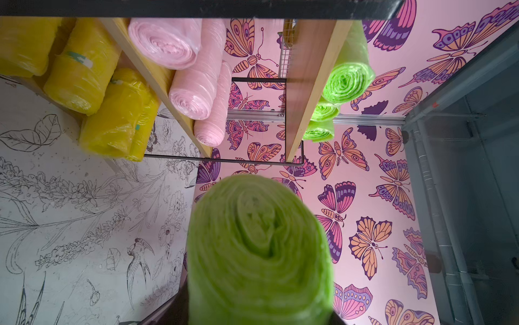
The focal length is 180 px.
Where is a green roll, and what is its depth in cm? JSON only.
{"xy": [260, 260], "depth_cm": 6.8}
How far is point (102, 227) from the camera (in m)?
0.336
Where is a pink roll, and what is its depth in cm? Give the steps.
Position in the image: (166, 38)
Endpoints: (133, 43), (200, 44)
Span in pixels = √((200 − 133)² + (44 − 43)²) = 67 px
True span ≈ 5.6 cm
Distance = focal length × true span ÷ span in pixels = 180 × 5.6 ÷ 67 = 15.0 cm
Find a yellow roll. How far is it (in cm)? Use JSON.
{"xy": [83, 67], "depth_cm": 23.5}
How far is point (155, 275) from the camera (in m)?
0.514
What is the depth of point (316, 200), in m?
0.789
